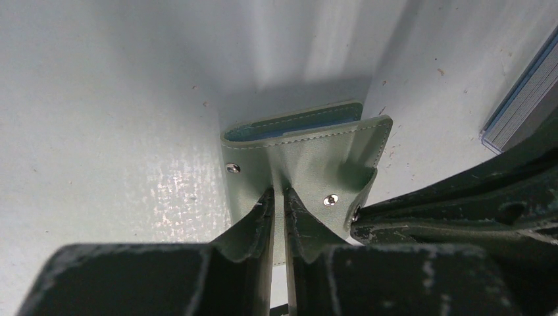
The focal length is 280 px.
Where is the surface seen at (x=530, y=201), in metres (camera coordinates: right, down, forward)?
(0.078, 0.014, 0.088)

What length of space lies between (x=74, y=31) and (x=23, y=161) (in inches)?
2.16

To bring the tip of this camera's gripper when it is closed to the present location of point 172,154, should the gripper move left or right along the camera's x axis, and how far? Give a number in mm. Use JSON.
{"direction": "left", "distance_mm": 46}

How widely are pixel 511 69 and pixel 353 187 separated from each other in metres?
0.12

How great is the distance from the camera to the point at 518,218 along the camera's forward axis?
0.09m

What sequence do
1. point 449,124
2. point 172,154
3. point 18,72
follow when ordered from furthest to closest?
point 449,124, point 172,154, point 18,72

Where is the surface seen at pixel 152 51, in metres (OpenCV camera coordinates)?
(-0.043, -0.036, 0.095)

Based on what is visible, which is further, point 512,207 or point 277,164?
point 277,164

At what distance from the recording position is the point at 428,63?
143 mm

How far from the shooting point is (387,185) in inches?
8.08

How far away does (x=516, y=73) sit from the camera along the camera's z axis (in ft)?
0.57

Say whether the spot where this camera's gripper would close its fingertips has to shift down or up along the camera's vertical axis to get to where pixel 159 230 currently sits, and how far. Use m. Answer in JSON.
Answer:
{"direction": "down", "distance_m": 0.020}

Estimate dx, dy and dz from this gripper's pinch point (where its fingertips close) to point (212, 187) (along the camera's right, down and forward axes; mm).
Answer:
(-33, -4, -5)

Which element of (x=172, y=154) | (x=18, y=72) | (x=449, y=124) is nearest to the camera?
(x=18, y=72)

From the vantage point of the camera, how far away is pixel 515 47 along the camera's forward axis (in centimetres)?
15.9

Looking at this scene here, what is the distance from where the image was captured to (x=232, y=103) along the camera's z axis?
0.388ft

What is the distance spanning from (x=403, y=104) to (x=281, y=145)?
79mm

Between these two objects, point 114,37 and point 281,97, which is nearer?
point 114,37

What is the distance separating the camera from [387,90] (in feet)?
0.48

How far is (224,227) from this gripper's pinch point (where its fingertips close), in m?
0.04

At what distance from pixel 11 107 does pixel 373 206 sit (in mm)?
155

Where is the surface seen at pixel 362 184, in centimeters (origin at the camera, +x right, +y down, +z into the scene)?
(4.7, 1.5, 16.2)

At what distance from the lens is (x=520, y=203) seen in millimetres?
91

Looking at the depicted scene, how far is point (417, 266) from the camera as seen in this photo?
0.107 ft

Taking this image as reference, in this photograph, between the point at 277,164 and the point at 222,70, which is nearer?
the point at 222,70

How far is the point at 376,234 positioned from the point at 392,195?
85mm

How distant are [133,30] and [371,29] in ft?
0.30
